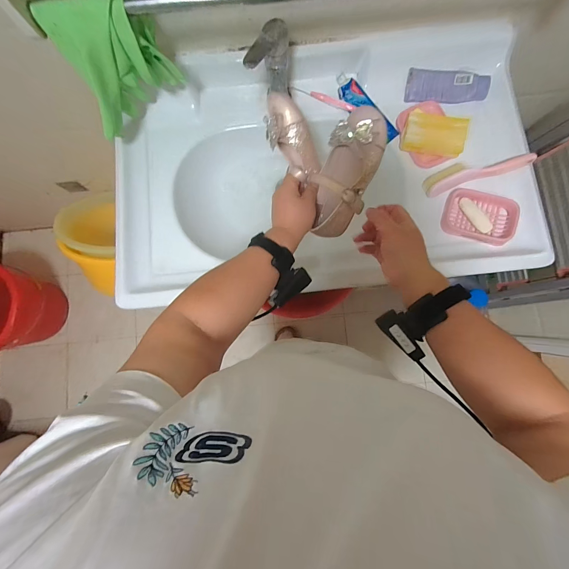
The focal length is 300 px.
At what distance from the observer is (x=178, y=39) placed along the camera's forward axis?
1.756 ft

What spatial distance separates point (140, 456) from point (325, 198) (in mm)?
422

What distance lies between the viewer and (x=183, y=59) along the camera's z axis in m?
0.558

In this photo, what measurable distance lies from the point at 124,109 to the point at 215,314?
47.7 cm

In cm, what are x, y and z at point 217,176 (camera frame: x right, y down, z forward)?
(-14.4, -23.7, 64.2)

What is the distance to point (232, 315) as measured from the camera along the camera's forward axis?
0.338 m

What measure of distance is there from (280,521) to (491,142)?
29.57 inches

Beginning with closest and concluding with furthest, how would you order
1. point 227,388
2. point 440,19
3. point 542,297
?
point 227,388 → point 440,19 → point 542,297

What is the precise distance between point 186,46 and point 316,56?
0.247m

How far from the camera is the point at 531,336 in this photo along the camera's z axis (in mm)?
1049

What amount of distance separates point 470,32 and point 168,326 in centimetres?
73.4

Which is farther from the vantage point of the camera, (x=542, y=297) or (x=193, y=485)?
(x=542, y=297)

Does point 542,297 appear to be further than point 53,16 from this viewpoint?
Yes

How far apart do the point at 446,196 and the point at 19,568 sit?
685 millimetres

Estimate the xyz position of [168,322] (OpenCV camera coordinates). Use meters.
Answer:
(-0.115, 0.036, 0.304)

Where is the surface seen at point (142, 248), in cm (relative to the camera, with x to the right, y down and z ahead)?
(-27.2, -7.3, 58.0)

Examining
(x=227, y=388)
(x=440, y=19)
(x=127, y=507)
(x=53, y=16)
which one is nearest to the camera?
(x=127, y=507)

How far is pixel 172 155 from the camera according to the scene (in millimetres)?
628

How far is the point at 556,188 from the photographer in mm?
777

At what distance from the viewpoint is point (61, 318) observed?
1348 millimetres

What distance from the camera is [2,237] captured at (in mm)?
1391

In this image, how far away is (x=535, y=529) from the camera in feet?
0.547
